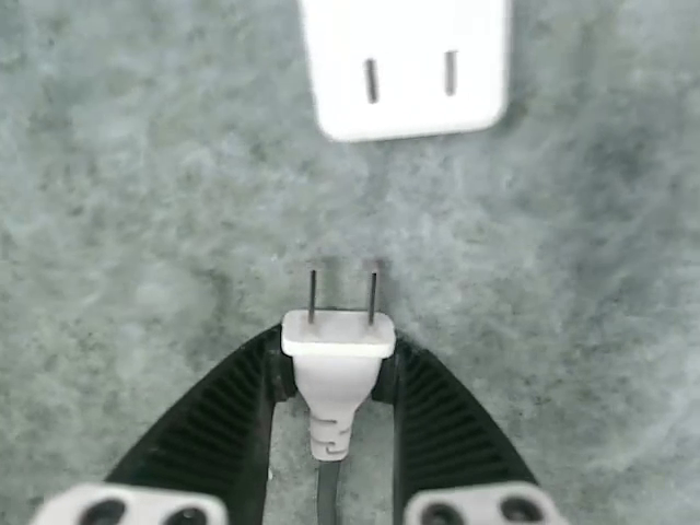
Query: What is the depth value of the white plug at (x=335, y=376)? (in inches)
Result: The white plug at (x=335, y=376) sits about 4.2 in away.
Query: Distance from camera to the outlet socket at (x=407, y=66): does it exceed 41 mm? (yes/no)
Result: yes
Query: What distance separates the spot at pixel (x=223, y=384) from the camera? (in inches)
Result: 3.9 in from the camera.
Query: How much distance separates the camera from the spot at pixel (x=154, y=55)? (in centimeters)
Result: 9.2 cm from the camera.
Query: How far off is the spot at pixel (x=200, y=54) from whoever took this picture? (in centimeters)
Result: The spot at pixel (x=200, y=54) sits about 9.2 cm away.
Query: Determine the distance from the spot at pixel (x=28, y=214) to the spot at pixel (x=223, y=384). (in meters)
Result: I get 0.055 m.
